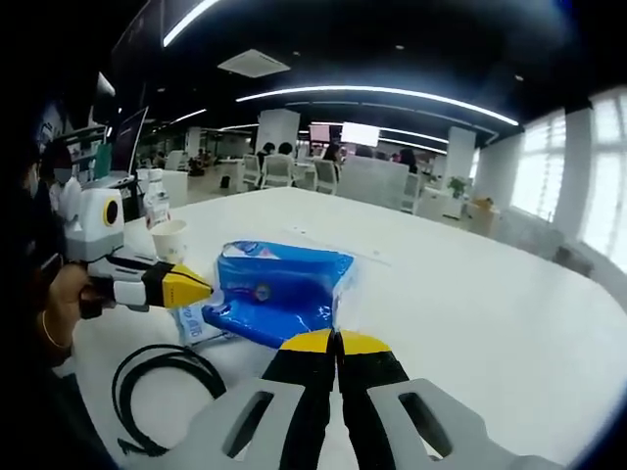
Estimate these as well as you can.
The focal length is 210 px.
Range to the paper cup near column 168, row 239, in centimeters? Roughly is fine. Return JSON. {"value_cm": 25}
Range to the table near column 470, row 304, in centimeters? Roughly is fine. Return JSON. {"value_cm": 33}
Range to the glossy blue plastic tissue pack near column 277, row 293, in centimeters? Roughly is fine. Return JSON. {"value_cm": 15}
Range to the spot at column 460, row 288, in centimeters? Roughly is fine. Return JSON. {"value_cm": 38}
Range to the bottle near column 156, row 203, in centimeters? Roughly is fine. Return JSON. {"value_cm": 28}
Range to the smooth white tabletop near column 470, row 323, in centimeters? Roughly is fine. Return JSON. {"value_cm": 27}
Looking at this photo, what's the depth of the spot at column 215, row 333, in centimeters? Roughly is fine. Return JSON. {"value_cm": 20}
